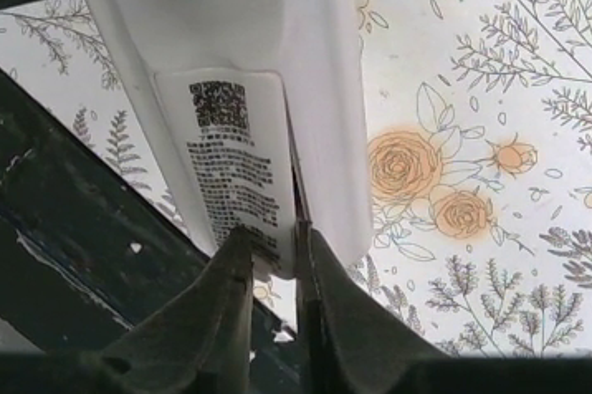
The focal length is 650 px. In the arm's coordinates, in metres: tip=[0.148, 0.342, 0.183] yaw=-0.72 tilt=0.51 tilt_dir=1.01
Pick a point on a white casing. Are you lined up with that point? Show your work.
White casing: pixel (278, 20)
Where the gripper would land: (275, 243)
Offset right in the image: about 0.003 m
Offset up in the image: about 0.054 m
Image right, in the arm's axes = (cos(yaw), sin(yaw)) = (cos(-0.72), sin(-0.72)) = (0.752, -0.659)
Image up, in the arm's axes = (-sin(yaw), cos(yaw)) = (0.659, 0.752)
Move = offset right * image right + offset up * image up = 0.003 * (0.752, -0.659) + 0.054 * (0.659, 0.752) = (0.038, 0.039) m
Target = tip + move = (0.148, 0.342) + (0.038, 0.039) = (0.186, 0.381) m
Length of the move = sqrt(0.038^2 + 0.039^2) = 0.054 m
Lined up (within 0.02 m)? 0.054 >= 0.02, so no
